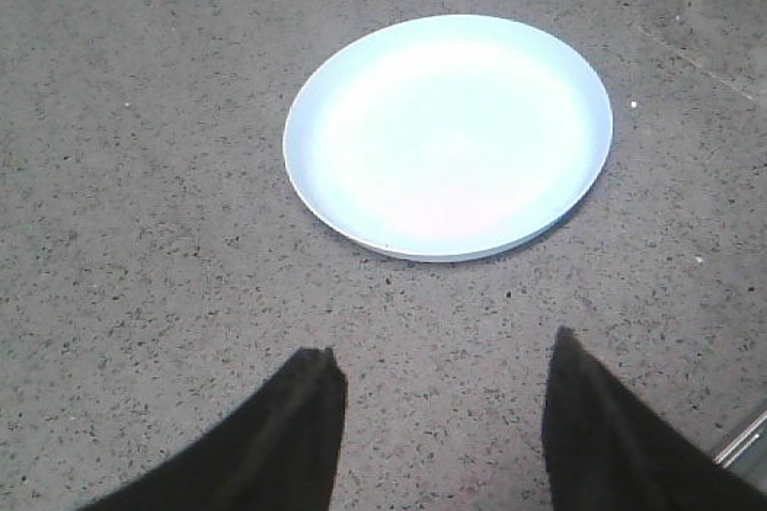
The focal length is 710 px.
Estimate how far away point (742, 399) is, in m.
0.313
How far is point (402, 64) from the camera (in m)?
0.448
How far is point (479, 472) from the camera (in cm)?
30.2
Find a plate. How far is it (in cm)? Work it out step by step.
Location: (448, 134)
Opposite edges: (284, 138), (610, 138)
Size in the image = 610 − 284 = 326 px
True size ≈ 18.0 cm
Distance = focal length × true size / size in the image = 710 × 18.0 / 326 = 39.2 cm
